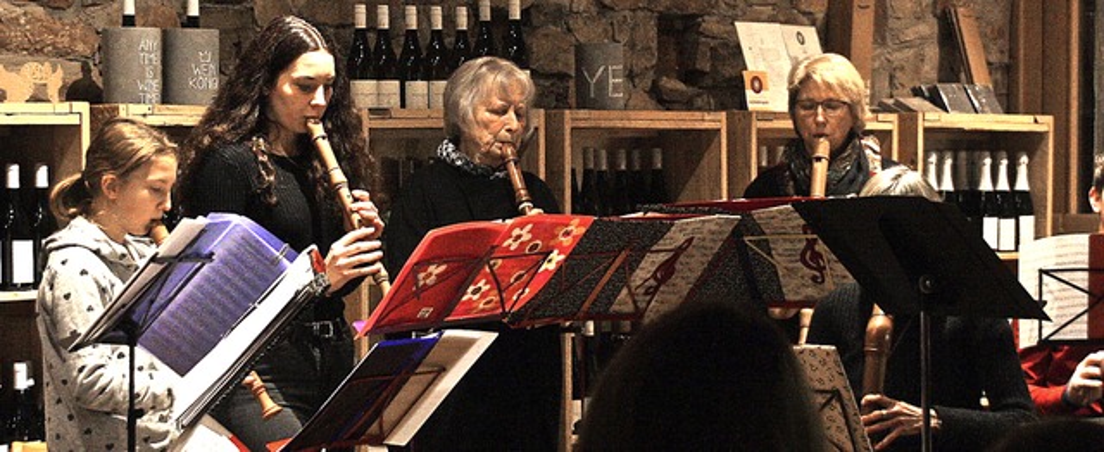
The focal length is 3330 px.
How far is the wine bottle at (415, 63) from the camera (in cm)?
938.7
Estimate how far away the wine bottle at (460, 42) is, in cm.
969.5
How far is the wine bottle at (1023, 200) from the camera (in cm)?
1159.4
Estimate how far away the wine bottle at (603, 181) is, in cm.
1028.9
